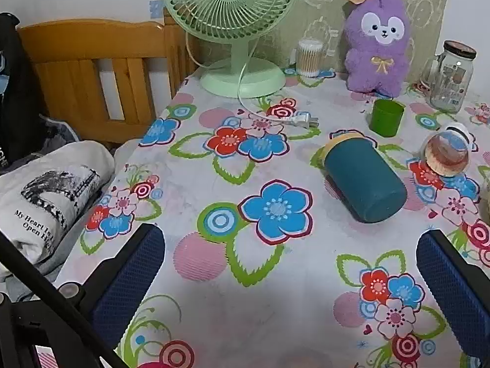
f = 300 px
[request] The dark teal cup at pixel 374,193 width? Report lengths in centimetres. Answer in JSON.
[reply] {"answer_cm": 6.4}
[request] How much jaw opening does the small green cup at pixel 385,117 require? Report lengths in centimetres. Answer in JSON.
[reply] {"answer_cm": 4.9}
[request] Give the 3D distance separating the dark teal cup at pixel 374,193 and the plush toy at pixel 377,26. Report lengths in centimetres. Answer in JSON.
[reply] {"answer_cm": 39.1}
